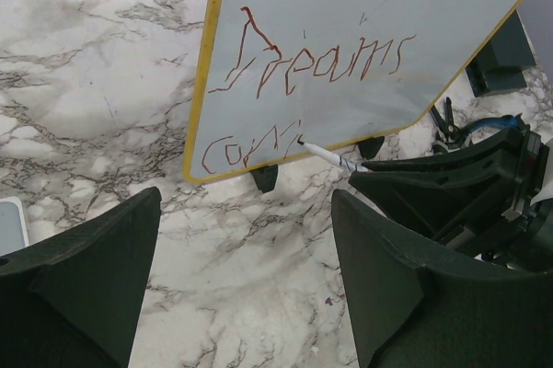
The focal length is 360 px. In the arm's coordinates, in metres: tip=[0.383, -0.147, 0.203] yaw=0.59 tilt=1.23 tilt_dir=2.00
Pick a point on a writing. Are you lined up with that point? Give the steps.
Writing: at (259, 52)
Spot straight below the gripper: (166, 235)
Error right in the image ~ 0.024 m
Error up in the image ~ 0.099 m
Image right, in the arm's axes = (cos(yaw), sin(yaw)) = (cos(0.59), sin(0.59)) = (0.831, 0.556)
Image up, in the arm's axes = (-sin(yaw), cos(yaw)) = (-0.556, 0.831)
Move = error right * image right + error up * image up = 0.024 * (0.831, 0.556) + 0.099 * (-0.556, 0.831) = (-0.035, 0.096) m
Goal = tip + move = (0.383, -0.147) + (-0.035, 0.096) = (0.348, -0.051) m
Length of the move = sqrt((-0.035)**2 + 0.096**2) = 0.102 m
Lined up (within 0.02 m)? 0.102 >= 0.02, so no
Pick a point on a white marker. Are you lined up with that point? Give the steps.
White marker: at (333, 158)
Spot straight below the gripper: (166, 235)
Error right in the image ~ 0.129 m
Error up in the image ~ 0.065 m
Image right, in the arm's axes = (cos(yaw), sin(yaw)) = (cos(0.59), sin(0.59)) = (0.831, 0.556)
Image up, in the arm's axes = (-sin(yaw), cos(yaw)) = (-0.556, 0.831)
Move = error right * image right + error up * image up = 0.129 * (0.831, 0.556) + 0.065 * (-0.556, 0.831) = (0.071, 0.126) m
Goal = tip + move = (0.383, -0.147) + (0.071, 0.126) = (0.454, -0.021) m
Length of the move = sqrt(0.071**2 + 0.126**2) = 0.145 m
Lined up (within 0.02 m)? 0.145 >= 0.02, so no
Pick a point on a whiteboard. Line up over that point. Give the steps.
Whiteboard: at (337, 36)
Spot straight below the gripper: (166, 235)
Error right in the image ~ 0.077 m
Error up in the image ~ 0.120 m
Image right, in the arm's axes = (cos(yaw), sin(yaw)) = (cos(0.59), sin(0.59)) = (0.831, 0.556)
Image up, in the arm's axes = (-sin(yaw), cos(yaw)) = (-0.556, 0.831)
Move = error right * image right + error up * image up = 0.077 * (0.831, 0.556) + 0.120 * (-0.556, 0.831) = (-0.003, 0.143) m
Goal = tip + move = (0.383, -0.147) + (-0.003, 0.143) = (0.380, -0.004) m
Length of the move = sqrt((-0.003)**2 + 0.143**2) = 0.143 m
Lined up already (within 0.02 m)? 0.143 >= 0.02, so no
